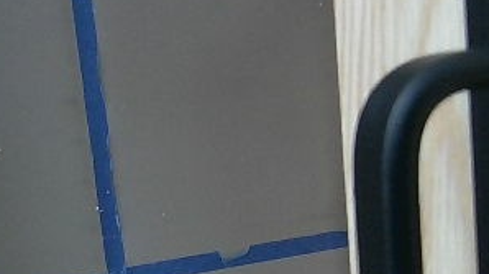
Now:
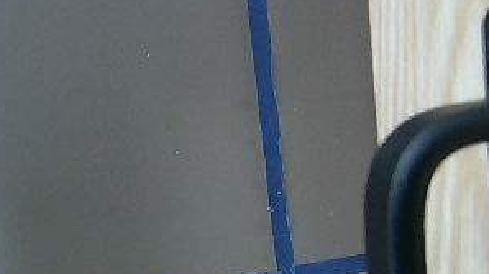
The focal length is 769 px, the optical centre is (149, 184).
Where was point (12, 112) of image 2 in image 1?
out of view
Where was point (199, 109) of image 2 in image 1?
[21, 105]
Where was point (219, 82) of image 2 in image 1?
[42, 78]
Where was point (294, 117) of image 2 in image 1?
[122, 114]
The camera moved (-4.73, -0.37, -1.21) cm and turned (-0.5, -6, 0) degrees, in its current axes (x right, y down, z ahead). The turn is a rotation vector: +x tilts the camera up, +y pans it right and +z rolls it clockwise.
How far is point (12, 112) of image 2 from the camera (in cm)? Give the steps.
Same point in image 1: out of view, so can't triangulate
Depth ≈ 37.5 cm
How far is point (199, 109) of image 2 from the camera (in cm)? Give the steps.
Same point in image 1: (21, 105)
Lens distortion: small
Corrected for the turn = (21, 105) rotated by (0.5, 6, 0) degrees = (103, 99)
Parallax in x = 103 - 199 = -96 px
Pixels from centre = 103 - 149 = -46 px
Depth = (focal length * move right - pixels from centre * move ahead) / parallax = (769 * (-4.73) - (-46) * (-1.21)) / (-96) = (-3637.37 - 55.66) / (-96) = -3693.03 / (-96) = 38.5 cm
